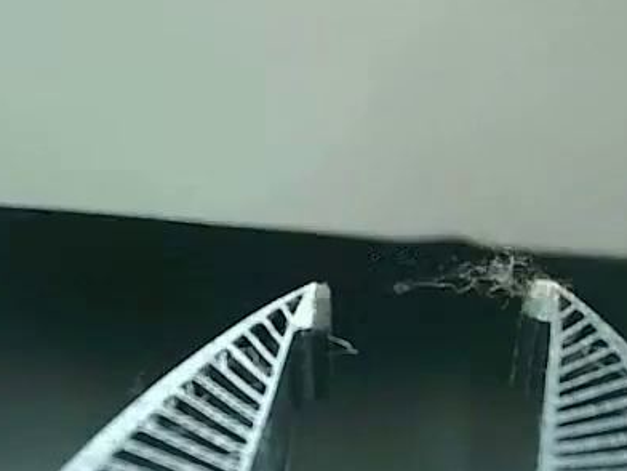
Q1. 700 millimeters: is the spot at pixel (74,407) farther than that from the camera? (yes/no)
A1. No.

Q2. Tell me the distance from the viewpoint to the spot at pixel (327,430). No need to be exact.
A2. 397 millimeters.

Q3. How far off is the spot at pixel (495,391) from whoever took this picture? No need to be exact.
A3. 411 millimeters.

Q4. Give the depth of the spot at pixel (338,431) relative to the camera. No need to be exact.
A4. 397 millimeters.

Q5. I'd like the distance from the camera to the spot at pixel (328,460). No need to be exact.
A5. 387 millimeters.

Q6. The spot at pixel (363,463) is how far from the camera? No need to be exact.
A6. 386 millimeters.

